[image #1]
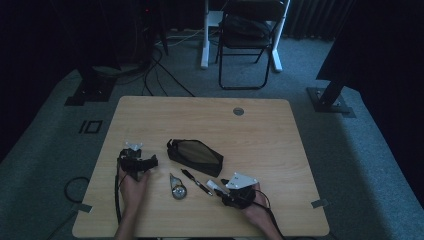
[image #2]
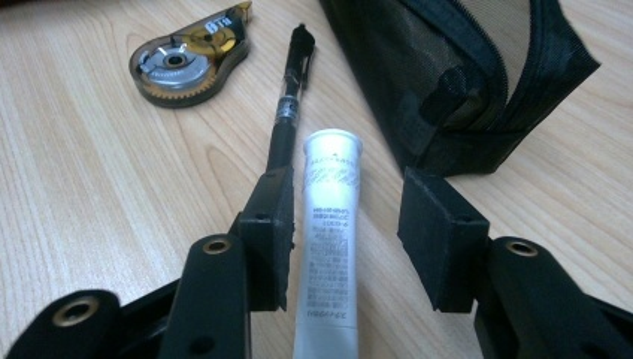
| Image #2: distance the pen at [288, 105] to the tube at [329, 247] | 9 centimeters |
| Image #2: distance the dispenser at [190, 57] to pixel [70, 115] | 7 centimeters |
